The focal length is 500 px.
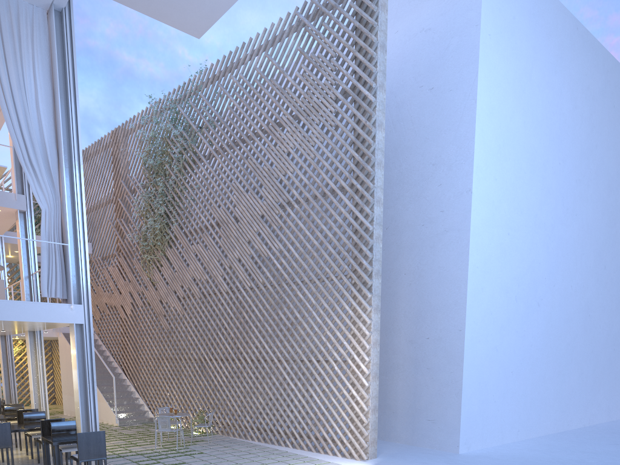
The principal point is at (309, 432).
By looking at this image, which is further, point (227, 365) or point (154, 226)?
point (154, 226)

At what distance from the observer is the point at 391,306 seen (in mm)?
5455

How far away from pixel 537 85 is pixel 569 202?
4.41 ft

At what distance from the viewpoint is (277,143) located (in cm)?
500

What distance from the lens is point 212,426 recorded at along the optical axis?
615cm

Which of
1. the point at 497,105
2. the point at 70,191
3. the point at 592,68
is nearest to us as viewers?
the point at 70,191

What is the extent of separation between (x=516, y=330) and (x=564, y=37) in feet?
10.4

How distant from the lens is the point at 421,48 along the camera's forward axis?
486 cm

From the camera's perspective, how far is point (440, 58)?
472 centimetres

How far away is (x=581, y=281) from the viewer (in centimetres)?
631

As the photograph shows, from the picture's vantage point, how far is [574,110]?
5.66 meters

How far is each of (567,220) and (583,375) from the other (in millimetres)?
2024

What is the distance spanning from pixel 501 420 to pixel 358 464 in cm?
194

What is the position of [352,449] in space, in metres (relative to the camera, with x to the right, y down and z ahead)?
(0.39, 0.16, 4.68)

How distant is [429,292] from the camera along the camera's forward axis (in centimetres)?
506

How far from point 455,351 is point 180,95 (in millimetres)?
4451

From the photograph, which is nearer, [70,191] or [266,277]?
[70,191]

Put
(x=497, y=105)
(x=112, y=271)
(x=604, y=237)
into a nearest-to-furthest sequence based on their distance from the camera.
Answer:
(x=497, y=105)
(x=604, y=237)
(x=112, y=271)

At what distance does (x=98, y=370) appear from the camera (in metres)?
7.45

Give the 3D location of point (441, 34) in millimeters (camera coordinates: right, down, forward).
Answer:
(1233, -3751, 4688)

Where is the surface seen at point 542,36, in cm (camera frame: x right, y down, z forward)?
(235, -401, 505)

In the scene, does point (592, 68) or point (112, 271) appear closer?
point (592, 68)

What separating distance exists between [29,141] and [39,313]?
54.2 inches
